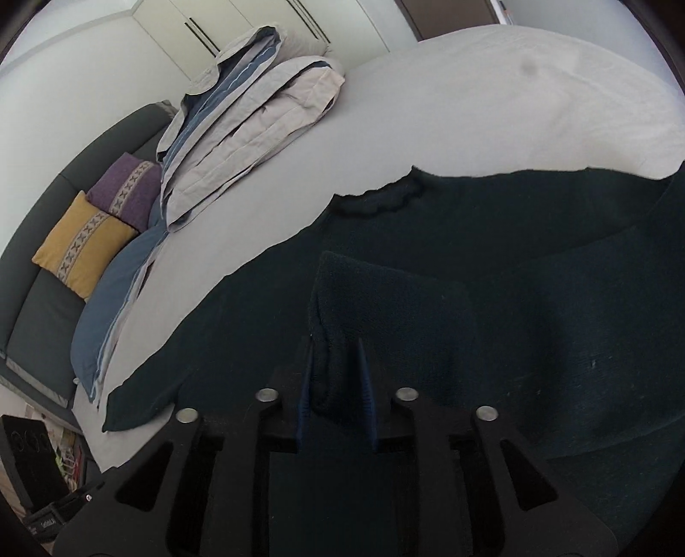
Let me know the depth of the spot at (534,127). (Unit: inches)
7.4in
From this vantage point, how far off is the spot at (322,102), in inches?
21.0in
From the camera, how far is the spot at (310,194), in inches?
12.7in
